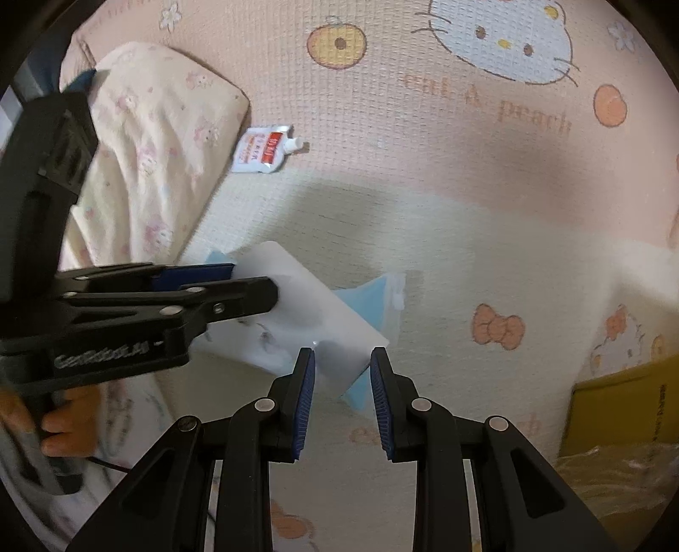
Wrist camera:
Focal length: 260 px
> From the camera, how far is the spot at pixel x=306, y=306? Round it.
0.15 m
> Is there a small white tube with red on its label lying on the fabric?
Yes, a small white tube with a red patch on its label lies near the pillow.
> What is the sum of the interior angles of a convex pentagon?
The interior angles of a convex pentagon add up to 540 degrees.
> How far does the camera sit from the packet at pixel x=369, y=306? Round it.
0.18 m
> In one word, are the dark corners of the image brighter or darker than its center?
Darker
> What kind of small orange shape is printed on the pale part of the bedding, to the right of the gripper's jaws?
It is a bow.
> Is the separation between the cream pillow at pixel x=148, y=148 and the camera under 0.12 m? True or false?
false
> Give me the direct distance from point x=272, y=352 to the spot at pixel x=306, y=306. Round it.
0.04 m
